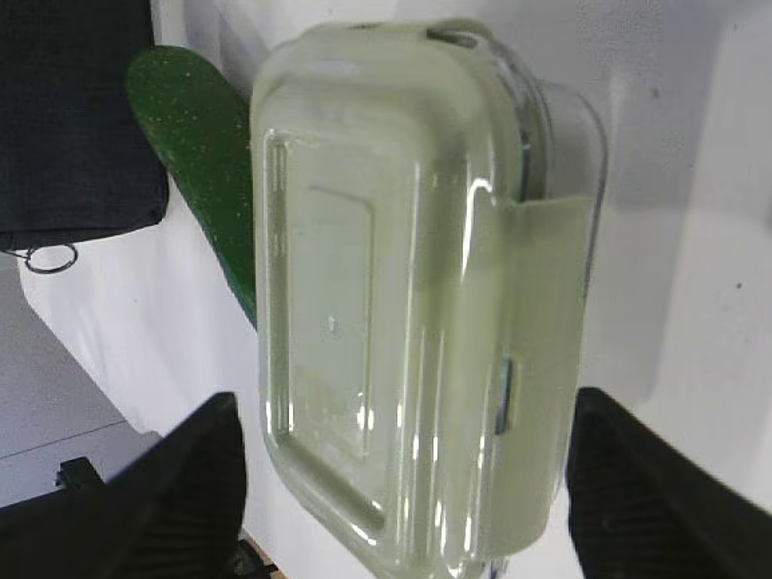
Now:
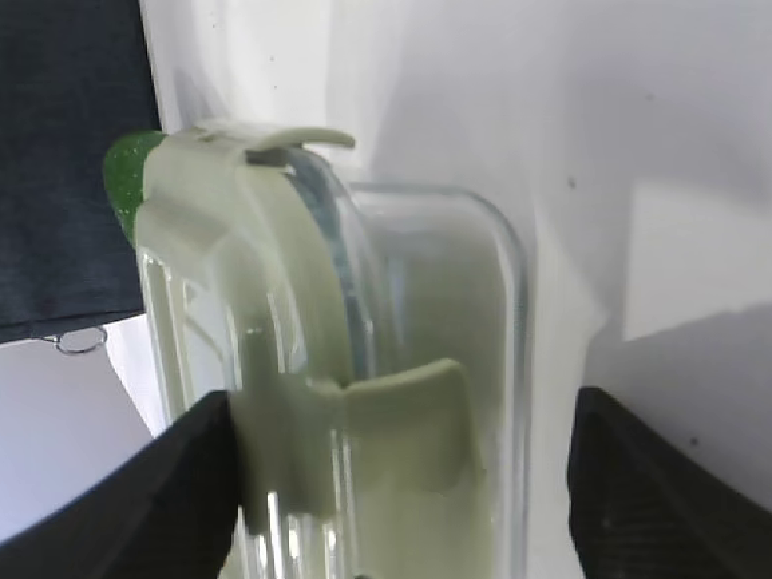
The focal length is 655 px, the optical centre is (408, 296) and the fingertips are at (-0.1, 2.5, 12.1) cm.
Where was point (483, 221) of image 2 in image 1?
[581, 114]
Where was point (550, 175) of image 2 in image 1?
[637, 85]
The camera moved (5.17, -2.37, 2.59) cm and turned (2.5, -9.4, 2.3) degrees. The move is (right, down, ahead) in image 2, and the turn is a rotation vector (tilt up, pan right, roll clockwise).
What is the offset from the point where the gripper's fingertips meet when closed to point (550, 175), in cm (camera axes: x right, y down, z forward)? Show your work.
Match in image 1: (637, 85)
Lens distortion: small
Corrected for the turn = (637, 85) rotated by (-2.5, 9.4, -2.3) degrees = (753, 90)
Parallax in x = 753 - 550 = 203 px
Pixels from centre = 753 - 408 = 345 px
Depth = (focal length * move right - pixels from centre * move ahead) / parallax = (655 * 5.17 - 345 * 2.59) / 203 = (3386.35 - 893.55) / 203 = 2492.8 / 203 = 12.3 cm
Right of the camera = (x - centre x) * depth / focal length = (550 - 408) * 12.3 / 655 = 2.7 cm
Down from the camera = (y - centre y) * depth / focal length = (175 - 296) * 12.3 / 655 = -2.3 cm
From the fingertips = (right, down, depth) - fingertips = (2.7, -2.3, 12.3) - (-0.1, 2.5, 12.1) = (2.8, -4.8, 0.2) cm
Is that point where the fingertips would close? no
